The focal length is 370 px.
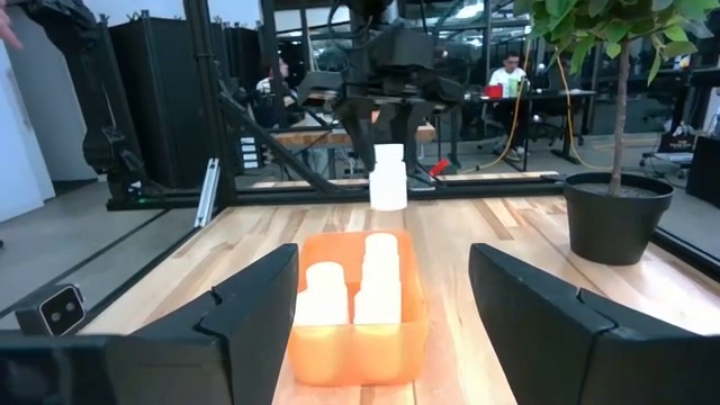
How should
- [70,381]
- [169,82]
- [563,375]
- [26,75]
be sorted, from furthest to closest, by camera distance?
1. [26,75]
2. [169,82]
3. [563,375]
4. [70,381]

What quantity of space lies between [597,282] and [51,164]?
5327mm

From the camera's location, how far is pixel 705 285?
16.44 inches

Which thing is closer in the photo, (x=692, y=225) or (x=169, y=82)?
(x=692, y=225)

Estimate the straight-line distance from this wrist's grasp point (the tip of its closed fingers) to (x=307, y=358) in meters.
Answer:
0.209

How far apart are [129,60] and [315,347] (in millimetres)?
4082

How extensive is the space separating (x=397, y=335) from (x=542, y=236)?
1.289 feet

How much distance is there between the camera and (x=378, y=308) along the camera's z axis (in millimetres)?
303

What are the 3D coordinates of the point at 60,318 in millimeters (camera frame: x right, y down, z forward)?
(-312, 121, 379)

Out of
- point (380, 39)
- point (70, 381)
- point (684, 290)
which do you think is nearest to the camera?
point (70, 381)

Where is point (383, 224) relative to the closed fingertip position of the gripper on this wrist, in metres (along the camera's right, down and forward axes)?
(0.035, 0.019, 0.544)

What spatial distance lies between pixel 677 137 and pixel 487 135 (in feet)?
5.851

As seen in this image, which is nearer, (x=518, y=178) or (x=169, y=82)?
(x=518, y=178)

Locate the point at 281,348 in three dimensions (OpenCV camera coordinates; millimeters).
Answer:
(-18, 35, 88)

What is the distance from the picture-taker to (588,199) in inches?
17.93

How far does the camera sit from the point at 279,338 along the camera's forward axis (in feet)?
0.279

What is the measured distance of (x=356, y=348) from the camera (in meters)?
0.279

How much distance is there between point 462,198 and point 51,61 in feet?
16.378

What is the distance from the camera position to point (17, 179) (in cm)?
352.9

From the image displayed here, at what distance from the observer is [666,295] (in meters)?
0.404

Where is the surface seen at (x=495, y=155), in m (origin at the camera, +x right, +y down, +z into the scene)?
(1.401, -0.481, 3.705)

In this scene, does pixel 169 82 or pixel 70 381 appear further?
pixel 169 82

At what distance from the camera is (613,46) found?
412mm

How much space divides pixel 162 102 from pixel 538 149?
154.53 inches

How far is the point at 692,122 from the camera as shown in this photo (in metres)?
3.441

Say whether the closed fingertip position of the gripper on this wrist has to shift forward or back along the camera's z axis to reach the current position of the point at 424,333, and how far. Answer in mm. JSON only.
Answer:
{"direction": "forward", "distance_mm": 174}

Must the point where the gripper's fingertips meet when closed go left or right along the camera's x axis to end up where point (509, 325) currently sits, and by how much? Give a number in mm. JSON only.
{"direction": "right", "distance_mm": 26}
